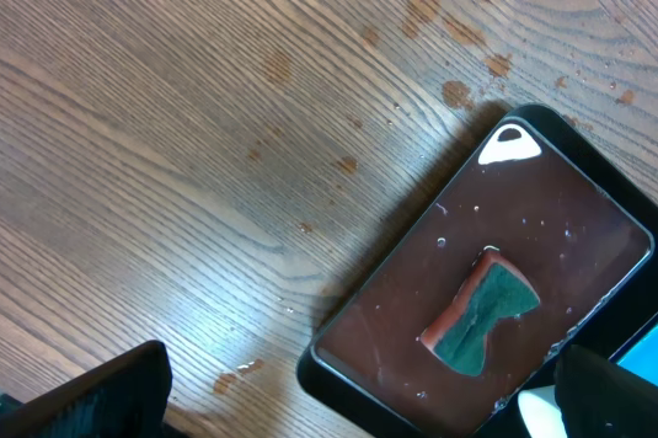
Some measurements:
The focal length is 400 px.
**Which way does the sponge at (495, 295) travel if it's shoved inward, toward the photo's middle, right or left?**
left

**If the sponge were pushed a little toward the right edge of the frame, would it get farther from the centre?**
yes

